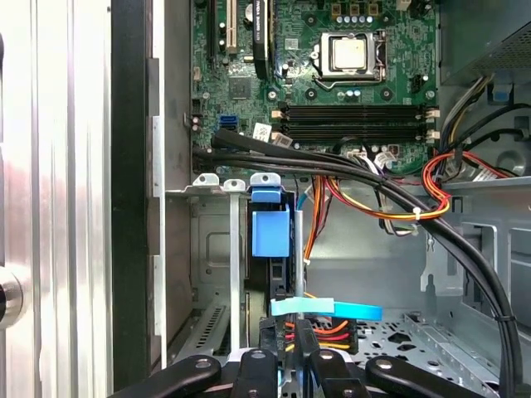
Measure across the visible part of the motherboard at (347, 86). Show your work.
Physical span: about 24.4 cm
Edge pixels: (192, 86), (436, 86)
Span in the image = 436 - 192 = 244 px
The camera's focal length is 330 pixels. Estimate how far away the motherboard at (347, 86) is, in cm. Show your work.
Depth = focal length * physical span / span in the image = 330 * 24.4 / 244 = 33.0 cm
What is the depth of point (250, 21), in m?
0.322
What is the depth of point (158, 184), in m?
0.178
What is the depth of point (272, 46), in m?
0.289
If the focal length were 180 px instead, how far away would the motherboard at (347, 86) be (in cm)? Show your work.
Depth = focal length * physical span / span in the image = 180 * 24.4 / 244 = 18.0 cm
